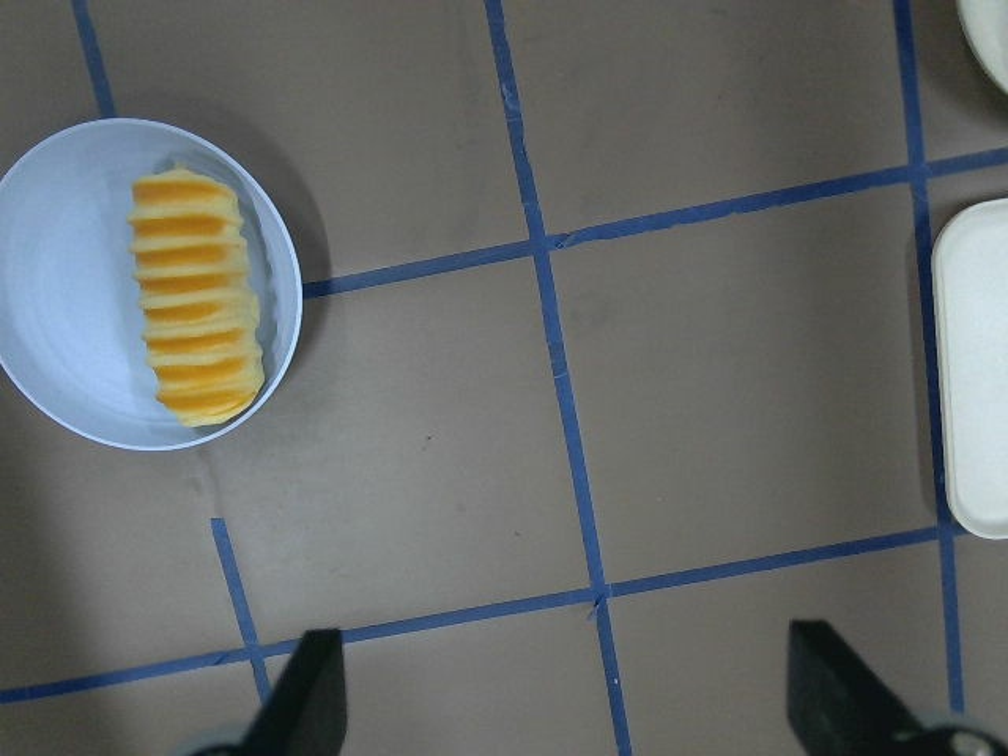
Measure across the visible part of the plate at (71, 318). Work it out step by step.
Actual size ≈ 19.8 cm
Edges: (151, 122), (151, 449)
Size in the image = 449 − 122 = 327 px
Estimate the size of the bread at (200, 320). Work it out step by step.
Actual size ≈ 15.0 cm
Edges: (179, 169), (215, 423)
Size in the image = √((215 − 179)² + (423 − 169)²) = 257 px
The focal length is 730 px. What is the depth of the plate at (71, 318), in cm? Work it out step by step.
Distance from the camera = focal length × actual size / size in the image = 730 × 19.8 / 327 = 44.2 cm
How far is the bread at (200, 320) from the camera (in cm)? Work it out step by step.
Distance from the camera = focal length × actual size / size in the image = 730 × 15.0 / 257 = 42.6 cm
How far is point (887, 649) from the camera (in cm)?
51.3
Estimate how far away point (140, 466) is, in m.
0.489
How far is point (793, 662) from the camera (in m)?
0.142
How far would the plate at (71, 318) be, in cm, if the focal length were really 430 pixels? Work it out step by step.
Distance from the camera = focal length × actual size / size in the image = 430 × 19.8 / 327 = 26.0 cm
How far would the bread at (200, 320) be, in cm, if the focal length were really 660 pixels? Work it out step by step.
Distance from the camera = focal length × actual size / size in the image = 660 × 15.0 / 257 = 38.5 cm
